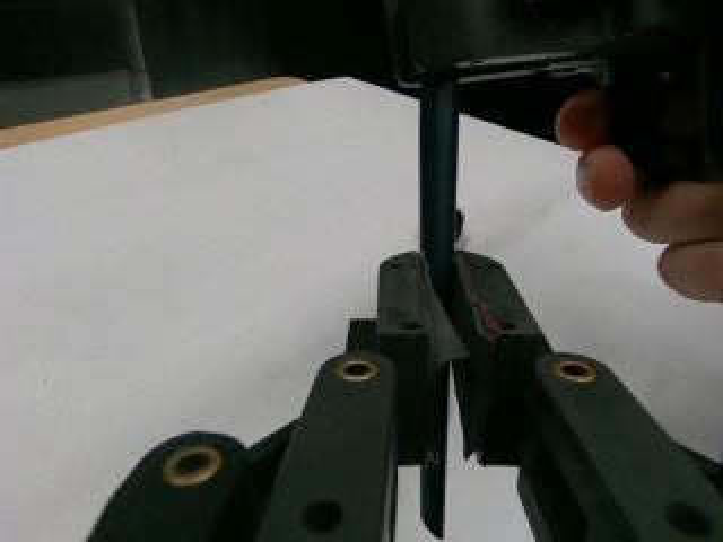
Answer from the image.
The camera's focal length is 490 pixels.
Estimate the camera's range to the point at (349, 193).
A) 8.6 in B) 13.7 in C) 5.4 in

B

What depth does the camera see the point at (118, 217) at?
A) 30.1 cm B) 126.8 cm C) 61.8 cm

A

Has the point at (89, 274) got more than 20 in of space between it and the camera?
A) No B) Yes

A

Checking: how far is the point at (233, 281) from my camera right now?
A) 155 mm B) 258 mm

B

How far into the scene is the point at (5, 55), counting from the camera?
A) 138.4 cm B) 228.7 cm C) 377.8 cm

A

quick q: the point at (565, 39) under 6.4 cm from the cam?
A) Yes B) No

B

